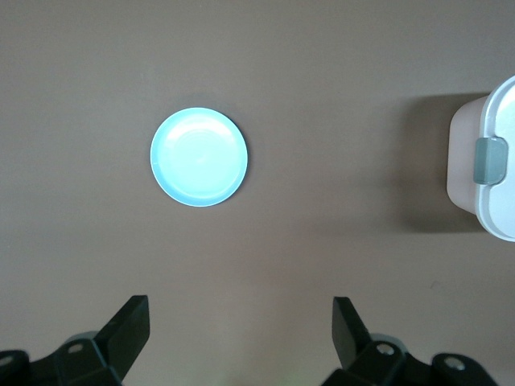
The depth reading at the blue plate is 59.8cm.
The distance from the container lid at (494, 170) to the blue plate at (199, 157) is 47.3cm.
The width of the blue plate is 18.5cm.
